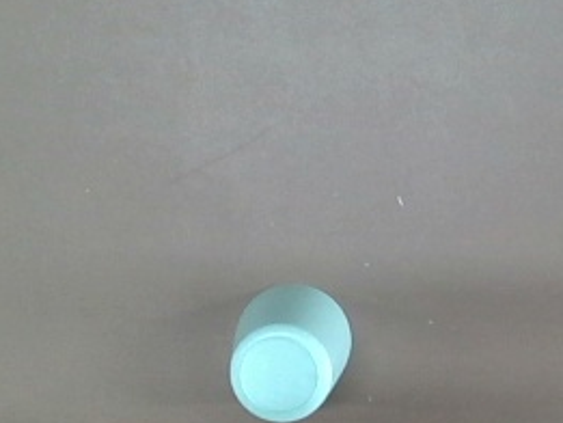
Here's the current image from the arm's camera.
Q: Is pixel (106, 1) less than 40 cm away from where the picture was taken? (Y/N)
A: N
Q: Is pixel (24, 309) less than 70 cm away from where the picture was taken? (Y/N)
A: Y
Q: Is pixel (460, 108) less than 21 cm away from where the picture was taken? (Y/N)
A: N
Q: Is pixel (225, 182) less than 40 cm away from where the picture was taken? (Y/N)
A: N
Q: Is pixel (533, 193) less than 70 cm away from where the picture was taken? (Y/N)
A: Y
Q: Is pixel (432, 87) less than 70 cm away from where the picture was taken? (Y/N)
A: Y
